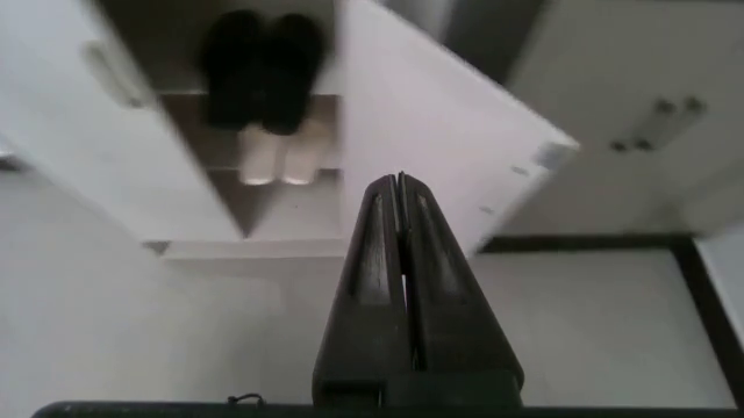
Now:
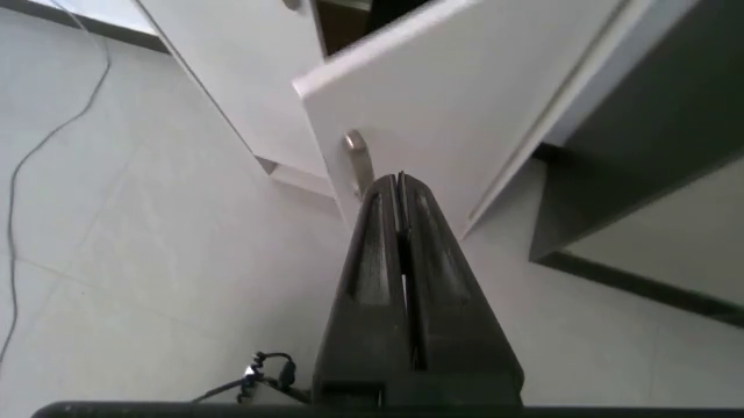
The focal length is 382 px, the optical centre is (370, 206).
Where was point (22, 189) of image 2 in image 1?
out of view
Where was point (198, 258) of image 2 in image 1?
[108, 361]
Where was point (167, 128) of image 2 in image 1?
[40, 243]
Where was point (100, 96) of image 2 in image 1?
out of view
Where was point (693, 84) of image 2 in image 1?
hidden
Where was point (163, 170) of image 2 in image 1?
[45, 286]
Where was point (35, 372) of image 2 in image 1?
out of view
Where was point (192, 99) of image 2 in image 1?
[61, 208]
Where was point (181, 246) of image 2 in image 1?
[86, 356]
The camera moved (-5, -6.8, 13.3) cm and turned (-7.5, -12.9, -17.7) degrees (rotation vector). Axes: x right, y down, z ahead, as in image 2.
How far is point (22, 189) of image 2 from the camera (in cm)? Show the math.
Match in image 1: out of view, so can't triangulate
Estimated depth ≈ 118.4 cm
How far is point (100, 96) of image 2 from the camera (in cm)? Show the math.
Match in image 1: out of view, so can't triangulate
Estimated depth ≈ 125.2 cm
